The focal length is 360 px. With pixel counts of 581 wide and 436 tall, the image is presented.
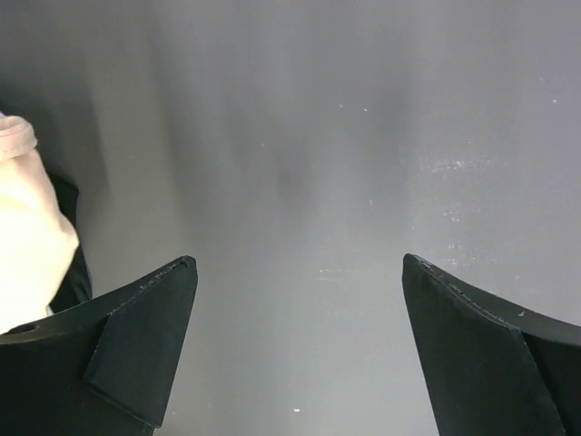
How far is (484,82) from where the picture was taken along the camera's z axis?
0.671 feet

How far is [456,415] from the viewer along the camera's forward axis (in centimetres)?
9.8

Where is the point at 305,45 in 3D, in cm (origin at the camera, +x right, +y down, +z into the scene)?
(0.6, -9.9, 20.2)

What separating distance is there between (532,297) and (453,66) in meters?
0.163

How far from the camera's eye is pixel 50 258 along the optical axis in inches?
7.06

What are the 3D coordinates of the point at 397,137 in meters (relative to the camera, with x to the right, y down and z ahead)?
(0.062, -0.049, 0.214)

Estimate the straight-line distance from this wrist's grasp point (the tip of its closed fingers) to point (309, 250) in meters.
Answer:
0.087

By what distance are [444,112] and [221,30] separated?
139 millimetres

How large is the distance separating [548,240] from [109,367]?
0.257 m

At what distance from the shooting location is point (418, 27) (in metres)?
0.198

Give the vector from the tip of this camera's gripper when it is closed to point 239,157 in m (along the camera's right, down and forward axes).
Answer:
(-0.036, -0.057, 0.071)

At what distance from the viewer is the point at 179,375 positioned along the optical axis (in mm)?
266

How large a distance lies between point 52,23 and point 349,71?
6.85 inches

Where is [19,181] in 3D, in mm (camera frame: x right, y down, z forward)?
(-121, -16, 154)

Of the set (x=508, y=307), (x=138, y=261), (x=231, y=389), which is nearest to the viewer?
(x=508, y=307)

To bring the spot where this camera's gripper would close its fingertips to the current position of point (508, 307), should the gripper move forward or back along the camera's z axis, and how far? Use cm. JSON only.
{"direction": "back", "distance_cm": 6.1}

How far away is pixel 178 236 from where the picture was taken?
9.29 inches

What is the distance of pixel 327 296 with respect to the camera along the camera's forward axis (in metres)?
0.245

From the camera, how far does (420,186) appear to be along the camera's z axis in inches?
8.74

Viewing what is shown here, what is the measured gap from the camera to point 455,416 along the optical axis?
0.321 ft

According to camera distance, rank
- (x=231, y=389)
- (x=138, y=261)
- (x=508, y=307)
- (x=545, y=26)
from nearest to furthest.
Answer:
(x=508, y=307), (x=545, y=26), (x=138, y=261), (x=231, y=389)

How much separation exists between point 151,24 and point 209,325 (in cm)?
19.6

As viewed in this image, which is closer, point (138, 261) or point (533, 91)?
point (533, 91)

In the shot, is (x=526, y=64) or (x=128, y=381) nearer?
(x=128, y=381)

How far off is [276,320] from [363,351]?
6.7 centimetres

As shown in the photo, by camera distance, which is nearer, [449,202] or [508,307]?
[508,307]

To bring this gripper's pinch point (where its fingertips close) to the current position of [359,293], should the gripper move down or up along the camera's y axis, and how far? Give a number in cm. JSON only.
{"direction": "down", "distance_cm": 3.2}
